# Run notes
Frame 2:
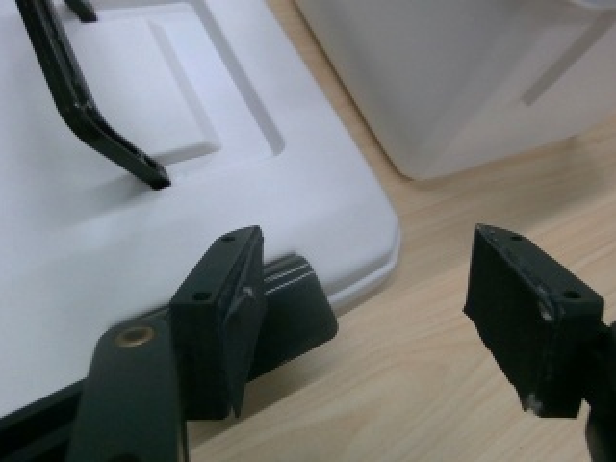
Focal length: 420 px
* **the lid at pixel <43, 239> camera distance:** 0.146 metres
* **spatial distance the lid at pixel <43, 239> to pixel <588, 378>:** 0.159 metres
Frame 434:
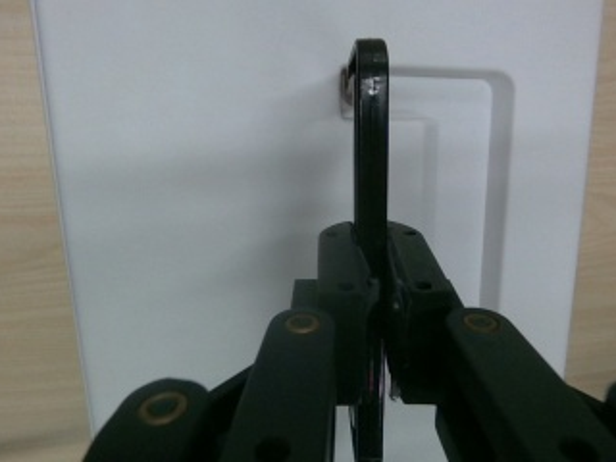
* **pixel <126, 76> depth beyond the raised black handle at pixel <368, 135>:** 0.118 metres
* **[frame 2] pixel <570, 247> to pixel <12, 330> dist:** 0.260 metres
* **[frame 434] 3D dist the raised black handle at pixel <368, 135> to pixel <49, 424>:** 0.311 metres
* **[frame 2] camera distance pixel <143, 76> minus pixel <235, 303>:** 0.106 metres
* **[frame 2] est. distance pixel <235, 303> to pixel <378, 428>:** 0.119 metres
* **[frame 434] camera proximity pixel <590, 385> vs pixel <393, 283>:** pixel <393, 283>
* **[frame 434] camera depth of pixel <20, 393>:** 0.281 metres
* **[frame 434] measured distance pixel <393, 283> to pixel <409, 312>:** 0.011 metres
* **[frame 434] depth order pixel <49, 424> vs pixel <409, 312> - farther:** pixel <49, 424>
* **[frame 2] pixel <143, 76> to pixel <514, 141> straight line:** 0.188 metres
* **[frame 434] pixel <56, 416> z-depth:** 0.287 metres
